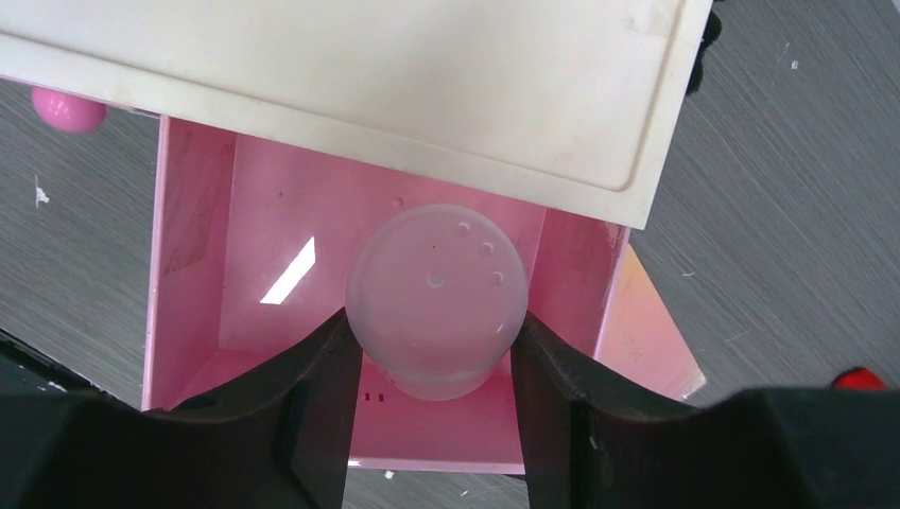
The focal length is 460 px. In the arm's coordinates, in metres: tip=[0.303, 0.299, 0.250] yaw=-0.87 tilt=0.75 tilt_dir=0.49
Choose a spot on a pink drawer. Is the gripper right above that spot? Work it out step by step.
Pink drawer: pixel (270, 206)
Spot straight below the gripper: (435, 315)
Offset right in the picture ≈ -0.061 m
Offset up in the picture ≈ 0.035 m
Picture right, in the arm's axes = (cos(yaw), sin(yaw)) = (cos(-0.87), sin(-0.87)) = (0.645, -0.764)
Picture up, in the arm's axes = (-sin(yaw), cos(yaw)) = (0.764, 0.645)
Move = offset right × picture right + offset up × picture up = -0.061 × (0.645, -0.764) + 0.035 × (0.764, 0.645) = (-0.013, 0.069) m
New position = tip + move = (0.303, 0.299) + (-0.013, 0.069) = (0.290, 0.368) m
Length of the move = √((-0.013)² + 0.069²) = 0.070 m
Lined up (within 0.02 m)? 0.070 ≥ 0.02, so no
